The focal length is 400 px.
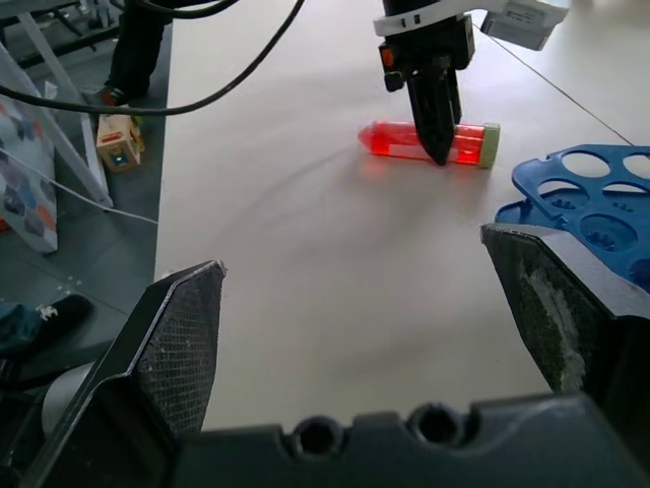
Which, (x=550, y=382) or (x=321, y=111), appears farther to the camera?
(x=321, y=111)

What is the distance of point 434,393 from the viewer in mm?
211

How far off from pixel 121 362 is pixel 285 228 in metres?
0.239

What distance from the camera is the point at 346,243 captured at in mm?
287

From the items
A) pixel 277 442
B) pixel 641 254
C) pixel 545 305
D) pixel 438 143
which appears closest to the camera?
pixel 277 442

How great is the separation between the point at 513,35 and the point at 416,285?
0.606ft

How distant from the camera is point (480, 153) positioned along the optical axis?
31.0 centimetres

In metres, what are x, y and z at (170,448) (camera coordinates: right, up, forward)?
(-0.025, -0.034, 0.066)

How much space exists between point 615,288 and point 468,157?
0.272 meters

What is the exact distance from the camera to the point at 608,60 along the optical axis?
16.52 inches

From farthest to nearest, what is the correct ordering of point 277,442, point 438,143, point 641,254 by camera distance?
1. point 438,143
2. point 641,254
3. point 277,442

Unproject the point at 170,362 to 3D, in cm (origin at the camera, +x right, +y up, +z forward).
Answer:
(-2.6, -2.1, 7.0)

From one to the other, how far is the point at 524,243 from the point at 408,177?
0.254m

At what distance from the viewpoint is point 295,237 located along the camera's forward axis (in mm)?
292

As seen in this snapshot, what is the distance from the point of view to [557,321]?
72mm

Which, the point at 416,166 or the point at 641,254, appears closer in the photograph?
the point at 641,254

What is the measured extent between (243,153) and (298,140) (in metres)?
0.052

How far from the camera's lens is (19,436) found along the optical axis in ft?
1.104

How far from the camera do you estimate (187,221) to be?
307 mm

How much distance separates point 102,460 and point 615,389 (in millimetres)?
78

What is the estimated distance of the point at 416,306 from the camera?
9.80 inches

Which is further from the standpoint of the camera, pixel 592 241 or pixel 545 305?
pixel 592 241

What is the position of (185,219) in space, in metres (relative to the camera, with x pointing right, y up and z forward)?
(-0.103, 0.019, 0.309)
